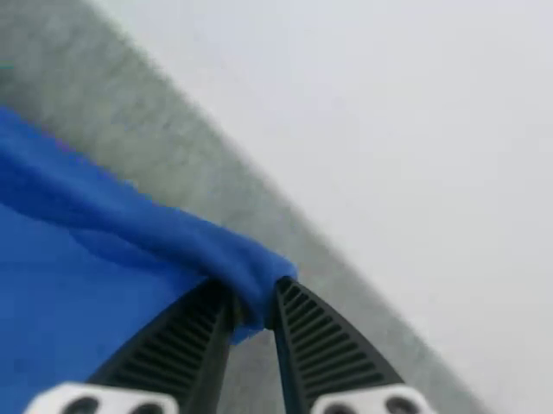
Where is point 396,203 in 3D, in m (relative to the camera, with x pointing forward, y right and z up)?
(0.321, 0.092, 0.003)

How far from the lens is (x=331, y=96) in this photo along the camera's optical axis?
27.8cm

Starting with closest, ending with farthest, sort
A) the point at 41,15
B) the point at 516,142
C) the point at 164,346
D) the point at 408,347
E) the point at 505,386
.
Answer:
the point at 164,346 < the point at 41,15 < the point at 516,142 < the point at 408,347 < the point at 505,386

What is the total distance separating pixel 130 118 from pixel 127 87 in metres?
0.02

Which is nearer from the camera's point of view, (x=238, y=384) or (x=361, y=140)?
(x=238, y=384)

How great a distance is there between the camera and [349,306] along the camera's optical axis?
1.116 ft

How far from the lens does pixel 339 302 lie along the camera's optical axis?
33.3 cm

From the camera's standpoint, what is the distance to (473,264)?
336 millimetres

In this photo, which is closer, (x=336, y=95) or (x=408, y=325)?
(x=336, y=95)

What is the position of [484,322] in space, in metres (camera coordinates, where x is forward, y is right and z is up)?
(0.381, 0.194, -0.112)

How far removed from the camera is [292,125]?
291 mm

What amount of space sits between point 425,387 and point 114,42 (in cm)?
39.9

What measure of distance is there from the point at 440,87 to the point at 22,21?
25.7cm

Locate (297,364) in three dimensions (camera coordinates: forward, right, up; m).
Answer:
(0.088, 0.003, -0.036)

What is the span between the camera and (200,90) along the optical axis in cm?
28.3

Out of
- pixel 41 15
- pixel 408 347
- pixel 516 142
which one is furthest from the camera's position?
pixel 408 347

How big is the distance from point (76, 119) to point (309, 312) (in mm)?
197

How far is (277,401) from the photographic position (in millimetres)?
270

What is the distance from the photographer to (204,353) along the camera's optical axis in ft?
0.30

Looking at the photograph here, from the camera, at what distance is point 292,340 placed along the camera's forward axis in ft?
0.32

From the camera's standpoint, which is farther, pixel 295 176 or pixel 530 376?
pixel 530 376

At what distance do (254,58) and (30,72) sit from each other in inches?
5.32

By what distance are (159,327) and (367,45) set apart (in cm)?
22.5
